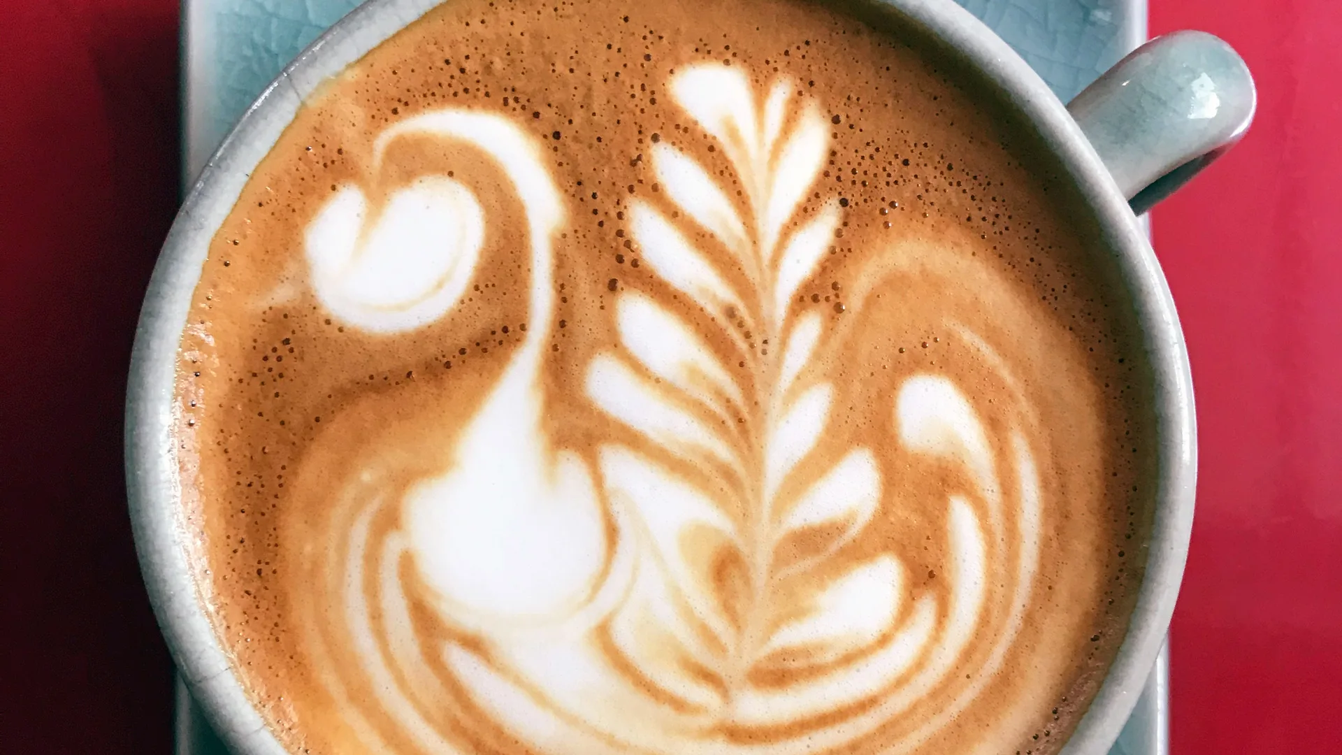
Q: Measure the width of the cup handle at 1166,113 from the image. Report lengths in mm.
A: 13 mm
